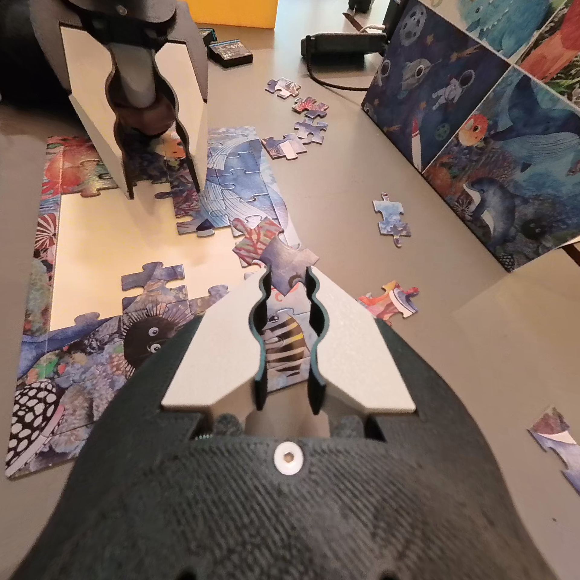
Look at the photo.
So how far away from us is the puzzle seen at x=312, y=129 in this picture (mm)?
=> Estimated at 319 mm.
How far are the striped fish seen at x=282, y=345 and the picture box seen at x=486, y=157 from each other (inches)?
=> My estimate is 10.9 in.
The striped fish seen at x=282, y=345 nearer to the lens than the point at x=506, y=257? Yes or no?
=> yes
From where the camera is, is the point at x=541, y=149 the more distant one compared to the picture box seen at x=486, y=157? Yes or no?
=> no
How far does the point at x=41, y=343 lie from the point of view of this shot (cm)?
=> I'd estimate 16.7 cm.
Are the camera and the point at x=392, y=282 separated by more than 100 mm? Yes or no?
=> yes
